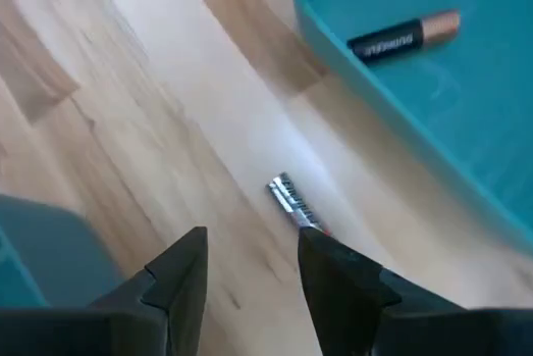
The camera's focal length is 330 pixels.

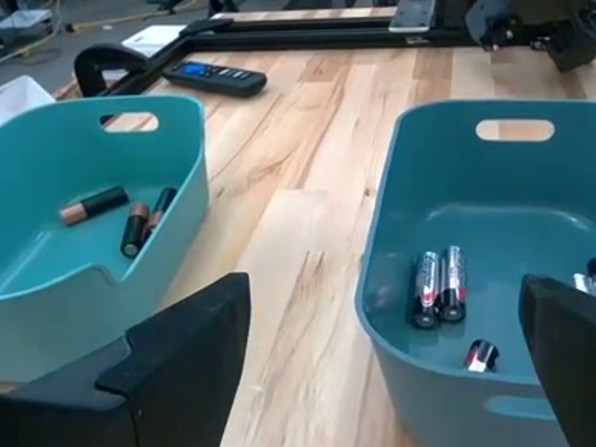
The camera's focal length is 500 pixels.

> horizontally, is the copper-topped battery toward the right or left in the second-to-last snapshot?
Right.
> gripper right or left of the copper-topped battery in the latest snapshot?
Right.
